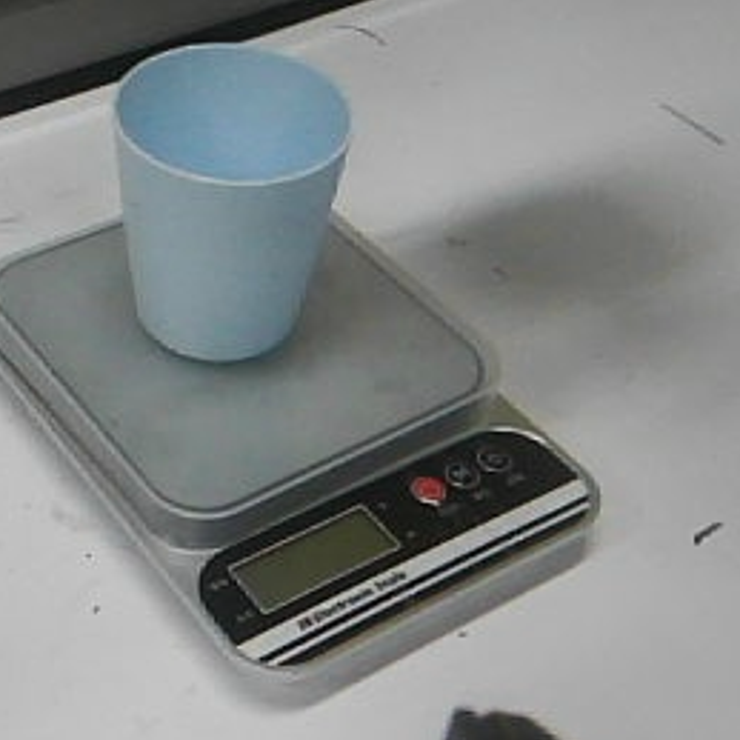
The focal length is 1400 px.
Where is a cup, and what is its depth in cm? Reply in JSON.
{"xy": [230, 130], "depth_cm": 46.4}
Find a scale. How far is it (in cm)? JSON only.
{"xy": [335, 495], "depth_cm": 45.8}
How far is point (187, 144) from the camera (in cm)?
46.2
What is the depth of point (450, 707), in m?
0.43
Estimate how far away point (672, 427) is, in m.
0.52
